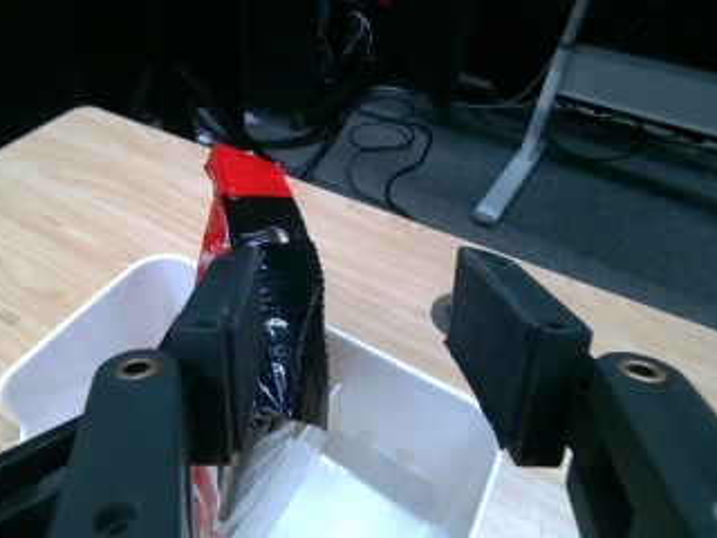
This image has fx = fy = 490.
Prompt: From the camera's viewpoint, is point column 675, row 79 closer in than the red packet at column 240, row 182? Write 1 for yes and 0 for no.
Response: 0

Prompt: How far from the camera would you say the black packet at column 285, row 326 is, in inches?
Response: Somewhere near 6.0 inches.

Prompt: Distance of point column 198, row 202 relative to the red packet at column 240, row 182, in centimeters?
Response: 29.9 centimeters

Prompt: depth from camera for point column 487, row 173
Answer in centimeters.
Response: Its depth is about 160.8 centimeters.

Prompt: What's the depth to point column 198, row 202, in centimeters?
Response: Roughly 48.4 centimeters.

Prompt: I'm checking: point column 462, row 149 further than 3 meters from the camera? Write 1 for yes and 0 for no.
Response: 0

